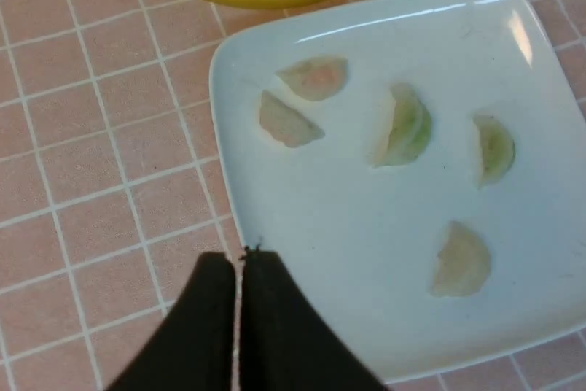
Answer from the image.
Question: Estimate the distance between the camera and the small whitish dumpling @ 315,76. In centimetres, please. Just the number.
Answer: 44.3

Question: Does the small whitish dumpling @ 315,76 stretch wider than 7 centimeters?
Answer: Nope.

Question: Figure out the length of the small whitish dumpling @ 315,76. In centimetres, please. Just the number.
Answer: 4.2

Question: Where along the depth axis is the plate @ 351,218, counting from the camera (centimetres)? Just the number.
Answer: 41.6

